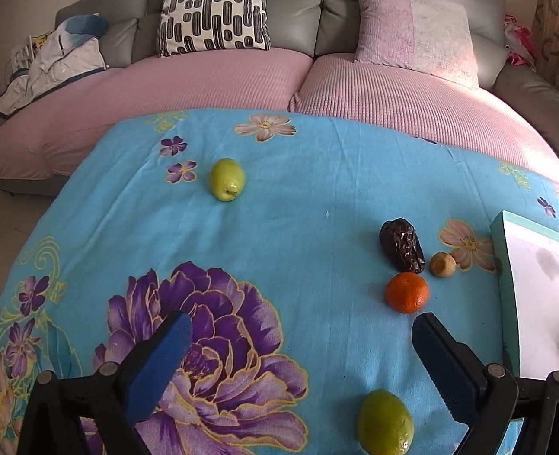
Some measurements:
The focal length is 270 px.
distance from the small brown nut @ <443, 264> to the tray @ <501, 258> is roughly 0.082 m
Seen from the camera, the green fruit @ <385, 424> lies at a depth of 0.122 m.
Straight-line distance, the green fruit @ <385, 424> to the surface at <126, 94>: 0.754 m.
The blue flowered cloth @ <295, 206> is more remote from the camera than the small brown nut @ <443, 264> by 0.066 m.
